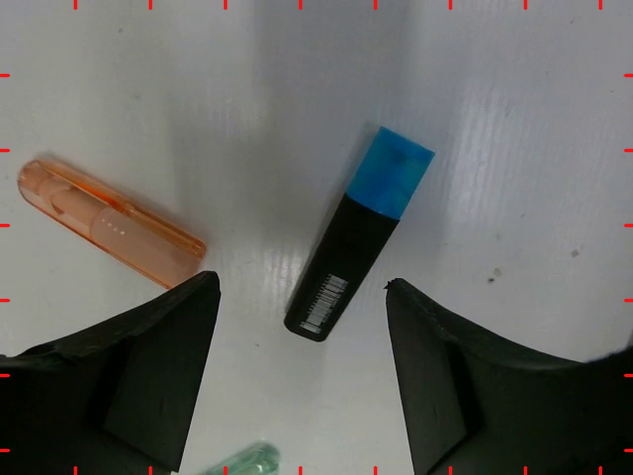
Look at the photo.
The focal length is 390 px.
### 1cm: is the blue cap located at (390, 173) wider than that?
Yes.

